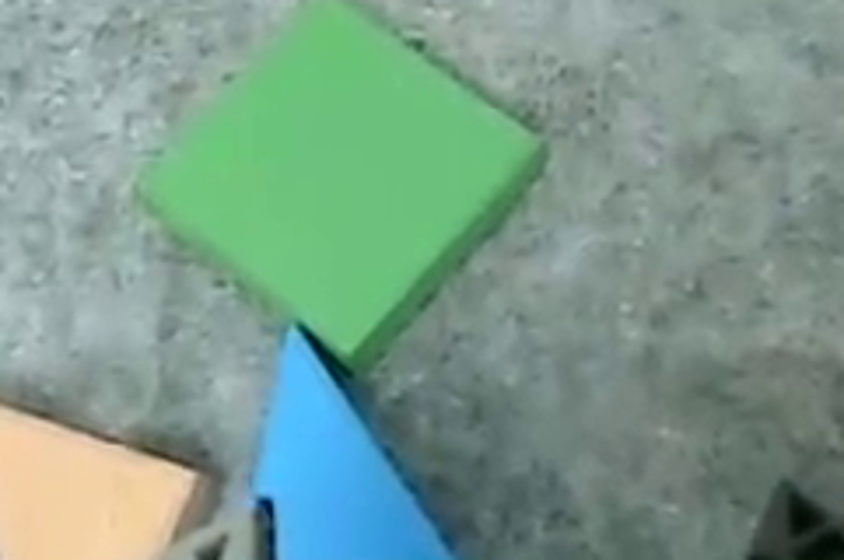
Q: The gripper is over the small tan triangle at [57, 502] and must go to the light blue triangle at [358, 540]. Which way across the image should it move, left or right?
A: right
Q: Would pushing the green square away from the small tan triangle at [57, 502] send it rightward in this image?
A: yes
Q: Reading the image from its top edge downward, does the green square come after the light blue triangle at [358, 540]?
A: no
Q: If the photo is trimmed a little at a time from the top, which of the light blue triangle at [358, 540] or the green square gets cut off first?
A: the green square
